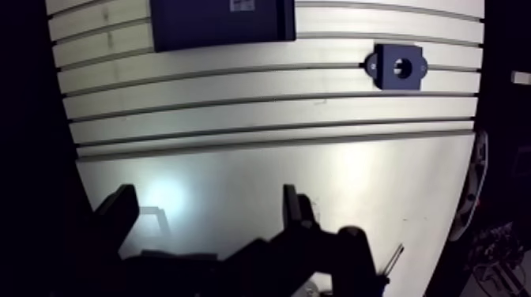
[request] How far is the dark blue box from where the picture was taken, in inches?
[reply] 16.4 in
